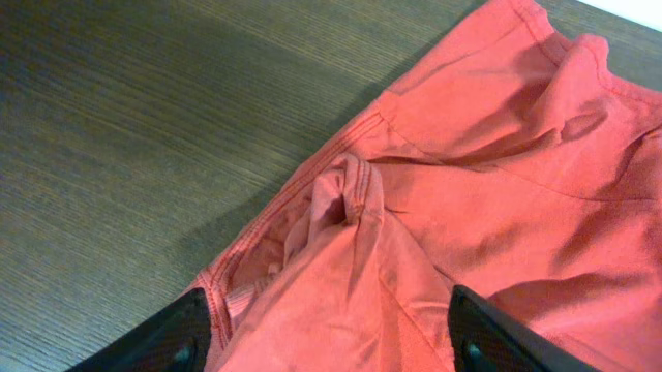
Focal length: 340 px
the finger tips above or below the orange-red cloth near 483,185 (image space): below
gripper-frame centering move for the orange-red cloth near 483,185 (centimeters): 10.5 to the right, then 2.8 down
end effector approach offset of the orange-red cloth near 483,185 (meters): 0.137
